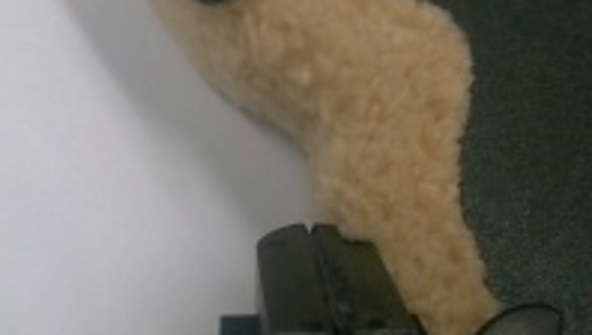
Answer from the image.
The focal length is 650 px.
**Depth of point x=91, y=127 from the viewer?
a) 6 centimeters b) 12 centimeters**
b)

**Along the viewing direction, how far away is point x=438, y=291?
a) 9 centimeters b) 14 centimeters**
a)

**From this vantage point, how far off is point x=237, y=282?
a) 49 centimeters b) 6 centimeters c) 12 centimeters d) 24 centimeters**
c)

